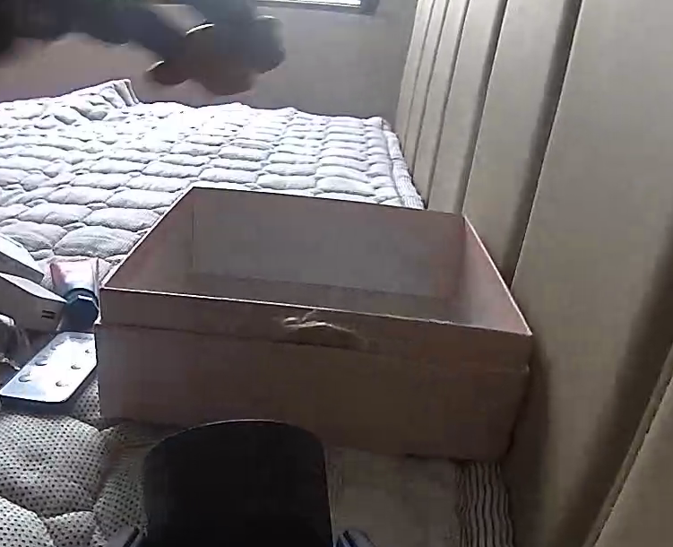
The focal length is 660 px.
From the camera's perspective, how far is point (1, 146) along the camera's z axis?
36.99 inches

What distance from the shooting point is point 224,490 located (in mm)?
116

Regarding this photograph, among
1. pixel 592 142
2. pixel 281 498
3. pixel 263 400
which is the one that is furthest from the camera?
pixel 263 400

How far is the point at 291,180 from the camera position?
837mm

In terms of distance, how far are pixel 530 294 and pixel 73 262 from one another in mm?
349

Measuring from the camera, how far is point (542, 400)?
282mm

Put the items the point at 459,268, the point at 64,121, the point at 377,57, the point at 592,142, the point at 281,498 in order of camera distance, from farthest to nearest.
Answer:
the point at 377,57, the point at 64,121, the point at 459,268, the point at 592,142, the point at 281,498

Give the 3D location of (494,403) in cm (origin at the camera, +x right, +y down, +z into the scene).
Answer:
(7.5, 5.8, 30.1)

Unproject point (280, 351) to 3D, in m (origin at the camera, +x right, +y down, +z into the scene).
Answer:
(-0.026, 0.035, 0.299)

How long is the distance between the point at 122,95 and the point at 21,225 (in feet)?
2.94

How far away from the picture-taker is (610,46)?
26.5cm

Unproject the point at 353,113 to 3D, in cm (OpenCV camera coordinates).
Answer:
(6.9, -56.9, 231.6)

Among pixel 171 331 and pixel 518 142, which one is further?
pixel 518 142

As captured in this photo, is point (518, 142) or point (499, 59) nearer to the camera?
point (518, 142)

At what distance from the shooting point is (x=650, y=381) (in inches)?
7.67

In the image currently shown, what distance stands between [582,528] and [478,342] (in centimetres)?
9.9

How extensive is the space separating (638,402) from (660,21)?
13.7cm

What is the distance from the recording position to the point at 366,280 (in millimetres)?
494

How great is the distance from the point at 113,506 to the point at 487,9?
505 millimetres

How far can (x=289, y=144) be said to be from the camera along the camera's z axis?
1072mm

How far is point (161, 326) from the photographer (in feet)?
0.96

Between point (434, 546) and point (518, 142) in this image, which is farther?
point (518, 142)

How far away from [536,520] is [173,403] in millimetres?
176
